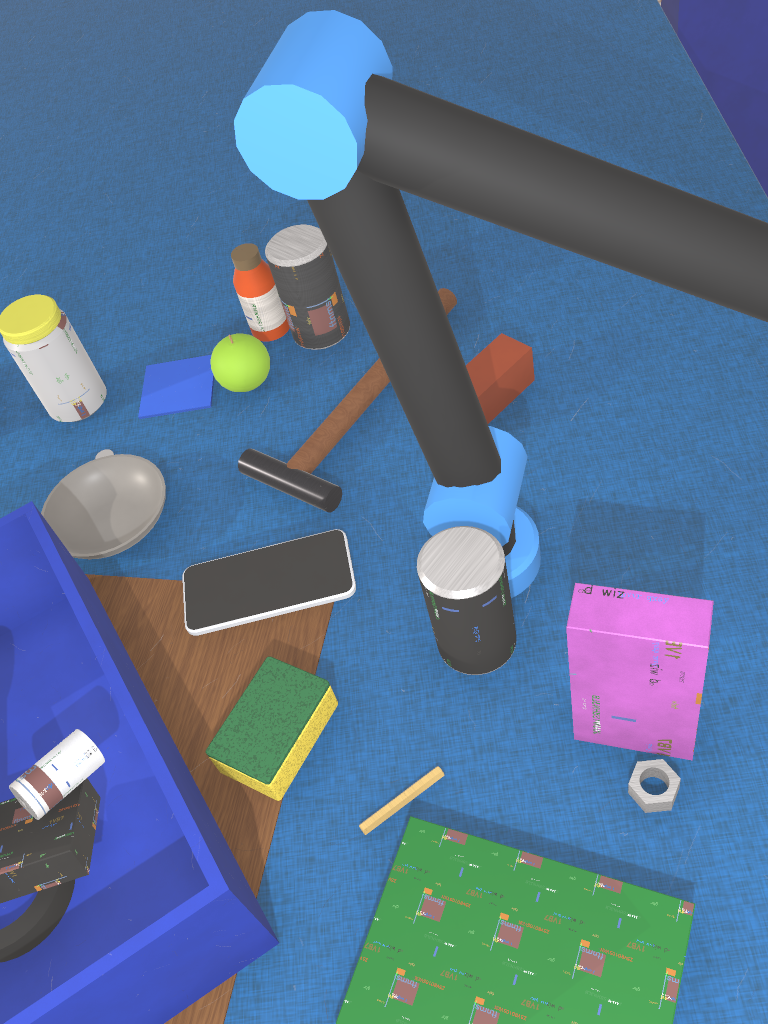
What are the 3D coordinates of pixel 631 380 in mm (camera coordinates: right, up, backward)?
(245, 130, -982)

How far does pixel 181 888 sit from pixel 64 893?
0.088 meters

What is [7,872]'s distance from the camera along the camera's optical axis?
0.692m

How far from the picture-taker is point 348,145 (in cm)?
52.8

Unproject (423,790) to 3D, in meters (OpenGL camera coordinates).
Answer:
(0.030, -0.212, -0.754)

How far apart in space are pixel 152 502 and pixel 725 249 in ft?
2.000

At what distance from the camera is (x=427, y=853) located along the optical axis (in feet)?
2.286

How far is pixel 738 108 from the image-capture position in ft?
5.707

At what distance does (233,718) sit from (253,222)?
28.44 inches

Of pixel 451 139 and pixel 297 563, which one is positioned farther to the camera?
pixel 297 563

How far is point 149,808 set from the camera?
0.785 metres

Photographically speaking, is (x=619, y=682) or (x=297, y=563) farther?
(x=297, y=563)

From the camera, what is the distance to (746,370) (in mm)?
963

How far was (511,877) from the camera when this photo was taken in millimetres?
676

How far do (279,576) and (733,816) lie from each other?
1.390ft

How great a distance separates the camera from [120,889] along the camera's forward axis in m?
0.748

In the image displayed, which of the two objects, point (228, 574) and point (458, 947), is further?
point (228, 574)

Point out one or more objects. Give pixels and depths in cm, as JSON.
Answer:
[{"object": "nut", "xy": [657, 772], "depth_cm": 72.5}, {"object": "box", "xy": [637, 668], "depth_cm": 65.1}]
